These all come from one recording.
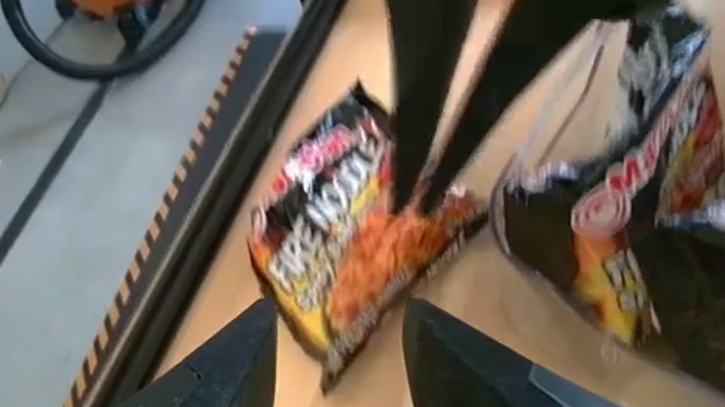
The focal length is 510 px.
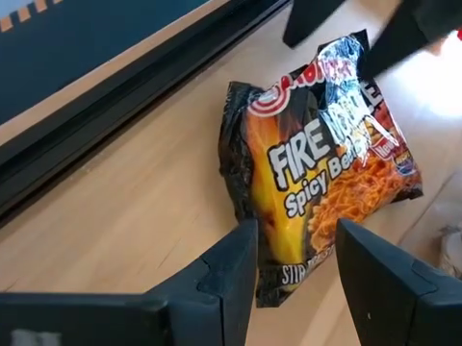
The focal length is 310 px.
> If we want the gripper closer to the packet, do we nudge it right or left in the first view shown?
right
